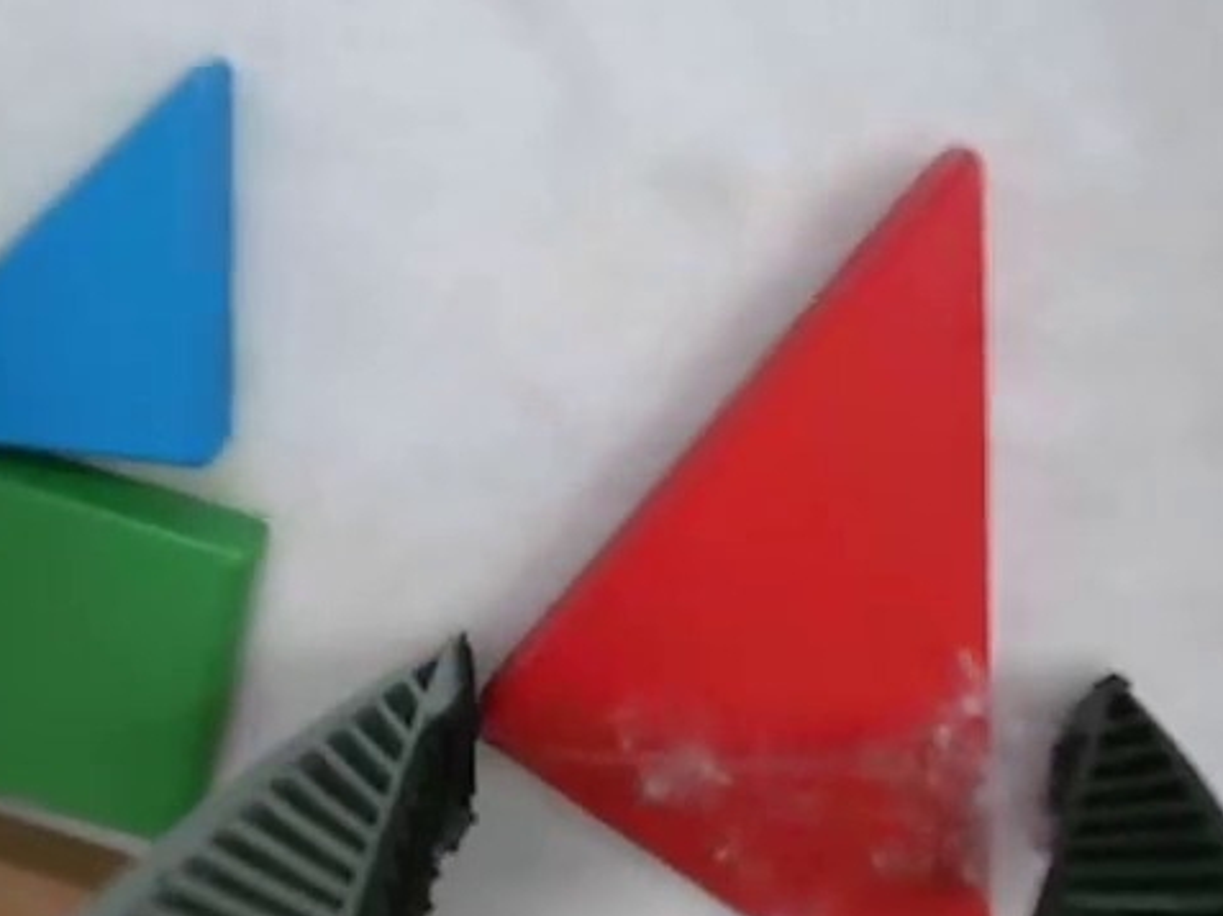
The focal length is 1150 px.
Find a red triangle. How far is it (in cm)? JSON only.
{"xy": [808, 635], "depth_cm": 11.0}
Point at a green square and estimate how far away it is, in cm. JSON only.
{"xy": [42, 635], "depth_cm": 10.8}
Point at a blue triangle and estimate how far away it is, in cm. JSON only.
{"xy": [80, 298], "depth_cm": 9.7}
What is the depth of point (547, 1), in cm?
9.7
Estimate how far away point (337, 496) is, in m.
0.114
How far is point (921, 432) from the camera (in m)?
0.103
